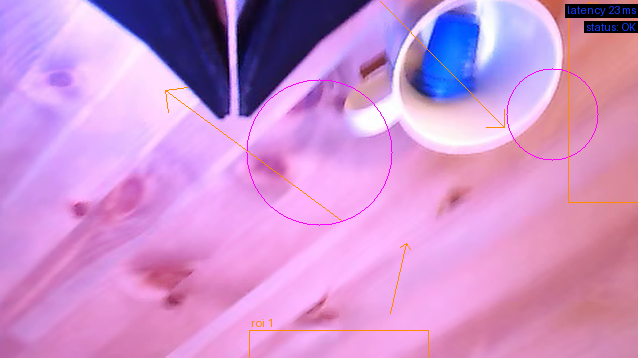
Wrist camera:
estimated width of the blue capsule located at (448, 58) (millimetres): 30
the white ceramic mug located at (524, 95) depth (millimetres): 325
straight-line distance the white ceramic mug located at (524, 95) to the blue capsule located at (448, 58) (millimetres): 48
